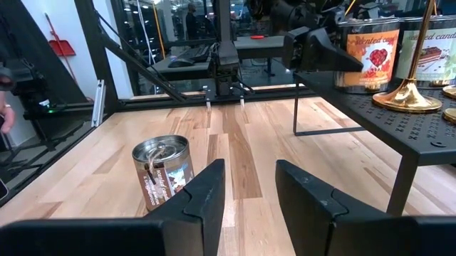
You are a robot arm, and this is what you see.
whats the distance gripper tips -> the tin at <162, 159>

About 7.9 inches.

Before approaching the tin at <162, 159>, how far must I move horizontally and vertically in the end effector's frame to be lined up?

Left by 3.7 inches and down by 3.2 inches.

